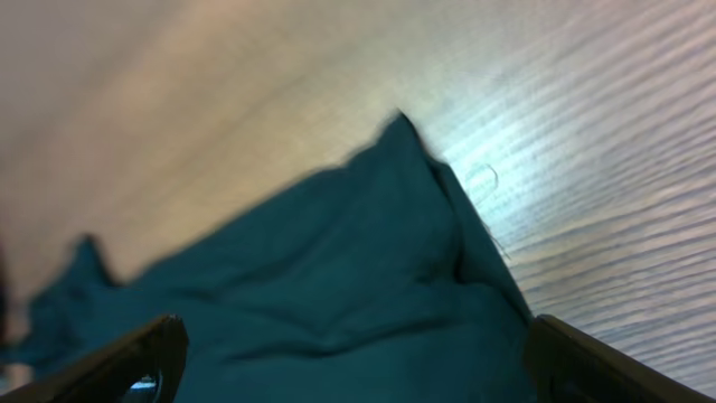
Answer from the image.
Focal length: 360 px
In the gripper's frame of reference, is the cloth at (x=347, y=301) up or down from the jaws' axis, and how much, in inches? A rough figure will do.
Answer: down: 5 inches
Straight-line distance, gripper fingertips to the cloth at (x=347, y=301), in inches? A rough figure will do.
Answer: 9 inches
